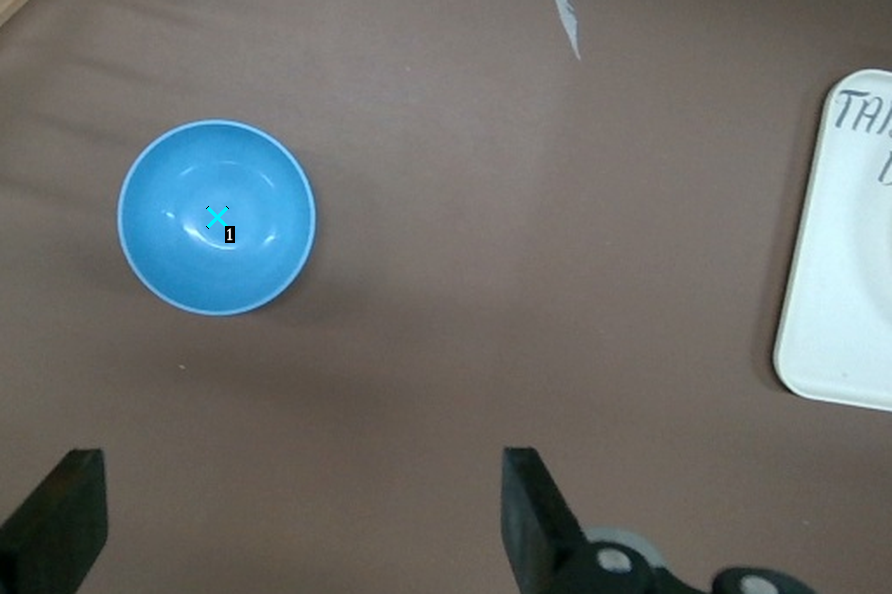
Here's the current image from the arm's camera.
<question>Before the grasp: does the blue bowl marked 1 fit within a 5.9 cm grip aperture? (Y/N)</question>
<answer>N</answer>
